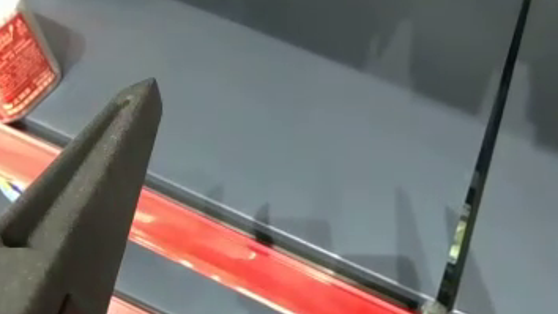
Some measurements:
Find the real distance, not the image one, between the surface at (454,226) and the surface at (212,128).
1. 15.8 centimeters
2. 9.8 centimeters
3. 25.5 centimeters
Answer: 1. 15.8 centimeters
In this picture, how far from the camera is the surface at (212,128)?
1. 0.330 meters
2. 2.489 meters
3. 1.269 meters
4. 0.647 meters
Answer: 1. 0.330 meters
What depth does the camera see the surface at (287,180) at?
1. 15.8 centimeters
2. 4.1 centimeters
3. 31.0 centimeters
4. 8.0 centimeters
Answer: 3. 31.0 centimeters
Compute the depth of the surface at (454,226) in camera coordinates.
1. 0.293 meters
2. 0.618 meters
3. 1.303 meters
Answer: 1. 0.293 meters
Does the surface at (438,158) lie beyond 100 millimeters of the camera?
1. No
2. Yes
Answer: 2. Yes
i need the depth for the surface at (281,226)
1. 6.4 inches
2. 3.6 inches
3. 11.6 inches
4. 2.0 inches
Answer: 3. 11.6 inches
